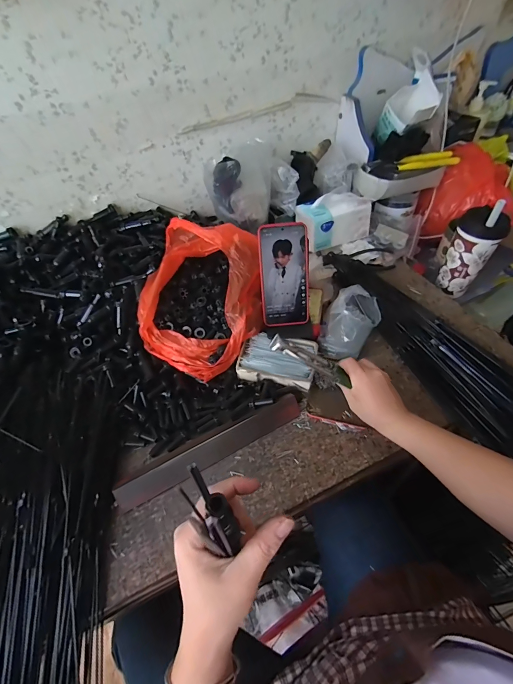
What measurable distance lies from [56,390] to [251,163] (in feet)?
1.786

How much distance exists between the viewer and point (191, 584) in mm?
242

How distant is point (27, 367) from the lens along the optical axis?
0.540 m

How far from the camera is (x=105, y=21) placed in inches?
20.31

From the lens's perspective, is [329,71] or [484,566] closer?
[329,71]

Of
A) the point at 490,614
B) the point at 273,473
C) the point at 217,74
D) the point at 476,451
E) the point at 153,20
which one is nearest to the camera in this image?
the point at 476,451

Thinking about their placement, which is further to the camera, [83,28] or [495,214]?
[495,214]

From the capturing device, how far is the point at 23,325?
21.24 inches

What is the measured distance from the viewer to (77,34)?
51.3 cm

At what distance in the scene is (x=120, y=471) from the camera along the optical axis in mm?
476

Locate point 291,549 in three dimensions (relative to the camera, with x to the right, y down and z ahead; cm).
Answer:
(11.1, 66.4, 105.6)

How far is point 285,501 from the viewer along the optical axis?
445 millimetres

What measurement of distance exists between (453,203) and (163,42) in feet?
2.193

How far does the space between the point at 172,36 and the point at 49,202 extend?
0.378 meters

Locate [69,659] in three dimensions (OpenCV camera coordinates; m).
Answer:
(-0.197, 0.334, 0.347)

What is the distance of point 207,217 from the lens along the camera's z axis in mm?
802

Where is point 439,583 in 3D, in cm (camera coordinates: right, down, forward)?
(28.2, 37.3, 50.9)

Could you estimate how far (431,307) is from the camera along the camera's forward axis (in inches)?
26.05

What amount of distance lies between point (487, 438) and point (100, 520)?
544mm

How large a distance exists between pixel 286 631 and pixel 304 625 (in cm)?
6.6

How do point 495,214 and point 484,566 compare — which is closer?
point 495,214

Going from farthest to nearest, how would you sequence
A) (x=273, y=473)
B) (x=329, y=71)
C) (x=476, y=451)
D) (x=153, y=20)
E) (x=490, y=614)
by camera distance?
1. (x=490, y=614)
2. (x=329, y=71)
3. (x=153, y=20)
4. (x=273, y=473)
5. (x=476, y=451)

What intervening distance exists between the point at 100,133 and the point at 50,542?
67.0cm
